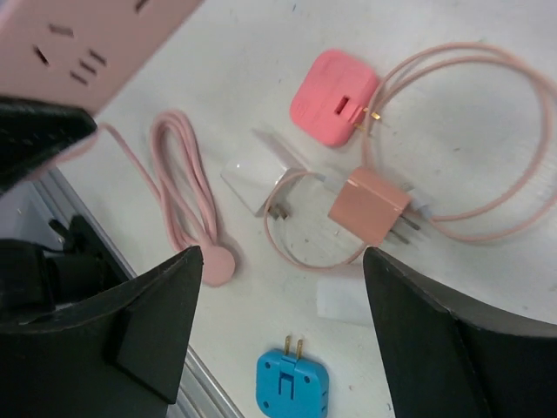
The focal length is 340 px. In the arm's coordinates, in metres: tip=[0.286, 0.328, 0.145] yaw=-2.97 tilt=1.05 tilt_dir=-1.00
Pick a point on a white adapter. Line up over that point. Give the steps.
White adapter: pixel (264, 163)
Where the gripper would land: (381, 245)
Error right in the image: about -0.087 m
Error up in the image: about 0.068 m
Image right, in the arm's axes = (cos(yaw), sin(yaw)) = (cos(-2.97), sin(-2.97)) = (-0.985, -0.171)
Image up, in the arm's axes = (-sin(yaw), cos(yaw)) = (0.171, -0.985)
Move = error right * image right + error up * image up = -0.087 * (-0.985, -0.171) + 0.068 * (0.171, -0.985) = (0.097, -0.052) m
Goal = tip + move = (0.286, 0.328) + (0.097, -0.052) = (0.383, 0.276) m
Distance to move = sqrt(0.097^2 + (-0.052)^2) = 0.110 m
Already lined up (within 0.02 m)? 0.110 >= 0.02, so no
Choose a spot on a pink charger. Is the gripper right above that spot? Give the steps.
Pink charger: pixel (332, 99)
Where the gripper would land: (381, 245)
Error right in the image: about -0.028 m
Error up in the image: about 0.111 m
Image right, in the arm's axes = (cos(yaw), sin(yaw)) = (cos(-2.97), sin(-2.97)) = (-0.985, -0.171)
Image up, in the arm's axes = (-sin(yaw), cos(yaw)) = (0.171, -0.985)
Move = error right * image right + error up * image up = -0.028 * (-0.985, -0.171) + 0.111 * (0.171, -0.985) = (0.047, -0.105) m
Goal = tip + move = (0.286, 0.328) + (0.047, -0.105) = (0.333, 0.223) m
Distance to move = sqrt(0.047^2 + (-0.105)^2) = 0.115 m
Lined up (within 0.02 m)? 0.115 >= 0.02, so no
